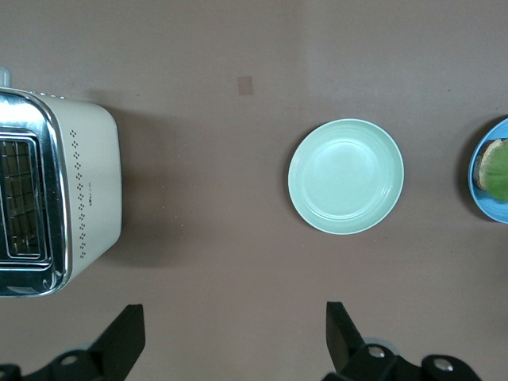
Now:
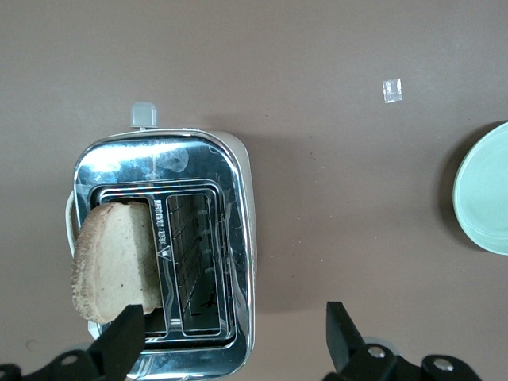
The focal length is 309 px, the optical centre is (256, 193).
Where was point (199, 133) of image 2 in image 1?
[22, 93]
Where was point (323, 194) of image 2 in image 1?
[184, 168]
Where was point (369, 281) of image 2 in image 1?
[223, 247]
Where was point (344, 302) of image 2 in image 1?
[202, 264]
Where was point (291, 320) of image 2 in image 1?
[155, 275]
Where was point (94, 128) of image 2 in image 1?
out of view
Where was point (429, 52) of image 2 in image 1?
[276, 57]
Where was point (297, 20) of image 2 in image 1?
[166, 16]
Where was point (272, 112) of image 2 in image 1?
[143, 92]
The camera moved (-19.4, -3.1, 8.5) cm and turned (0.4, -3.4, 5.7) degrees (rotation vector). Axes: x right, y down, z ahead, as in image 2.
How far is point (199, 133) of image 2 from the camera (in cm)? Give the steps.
In image 1: (22, 93)
Lens distortion: small
With the camera's turn undone = (22, 93) rotated by (-0.4, 3.4, -5.7) degrees = (42, 121)
Parallax in x = 42 - 199 = -157 px
Pixels from centre = 42 - 256 = -214 px
Depth = (focal length * move right - pixels from centre * move ahead) / parallax = (309 * (-19.4) - (-214) * 8.5) / (-157) = (-5994.6 - (-1819)) / (-157) = -4175.6 / (-157) = 26.6 cm
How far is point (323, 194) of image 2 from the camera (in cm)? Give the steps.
In image 1: (184, 168)
Lens distortion: small
With the camera's turn undone = (184, 168) rotated by (-0.4, 3.4, -5.7) degrees = (201, 177)
Parallax in x = 201 - 323 = -122 px
Pixels from centre = 201 - 256 = -55 px
Depth = (focal length * move right - pixels from centre * move ahead) / parallax = (309 * (-19.4) - (-55) * 8.5) / (-122) = (-5994.6 - (-467.5)) / (-122) = -5527.1 / (-122) = 45.3 cm
